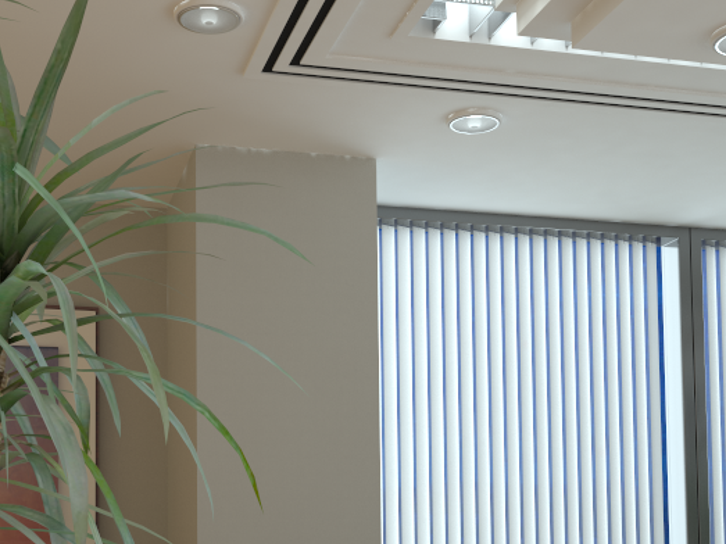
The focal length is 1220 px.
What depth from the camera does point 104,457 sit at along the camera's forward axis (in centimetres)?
579

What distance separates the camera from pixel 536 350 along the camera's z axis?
20.9 ft

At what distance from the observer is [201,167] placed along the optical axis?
208 inches

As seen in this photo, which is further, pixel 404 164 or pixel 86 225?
pixel 404 164

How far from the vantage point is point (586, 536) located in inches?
245

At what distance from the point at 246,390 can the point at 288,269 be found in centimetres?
55

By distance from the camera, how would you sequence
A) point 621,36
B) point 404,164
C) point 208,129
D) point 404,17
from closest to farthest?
1. point 621,36
2. point 404,17
3. point 208,129
4. point 404,164

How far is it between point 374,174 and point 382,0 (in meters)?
1.48

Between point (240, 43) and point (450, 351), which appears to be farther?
point (450, 351)

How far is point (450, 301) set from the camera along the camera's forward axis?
630cm

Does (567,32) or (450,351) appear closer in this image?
(567,32)

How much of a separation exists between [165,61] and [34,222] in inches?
134

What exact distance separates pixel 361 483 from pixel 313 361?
22.1 inches

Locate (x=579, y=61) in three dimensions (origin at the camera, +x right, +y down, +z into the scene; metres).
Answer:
(0.77, -0.73, 4.58)

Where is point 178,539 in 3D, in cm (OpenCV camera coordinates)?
(-84, 120, 544)

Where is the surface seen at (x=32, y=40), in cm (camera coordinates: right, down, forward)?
(-112, -77, 431)

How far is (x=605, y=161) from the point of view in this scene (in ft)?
18.5

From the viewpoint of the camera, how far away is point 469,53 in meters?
4.49

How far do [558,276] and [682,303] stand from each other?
670 millimetres

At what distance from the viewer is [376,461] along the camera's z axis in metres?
5.20

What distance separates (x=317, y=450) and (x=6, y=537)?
1.59 m

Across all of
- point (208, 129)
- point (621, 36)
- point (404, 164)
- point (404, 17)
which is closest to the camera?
point (621, 36)

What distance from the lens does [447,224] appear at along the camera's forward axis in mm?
6306
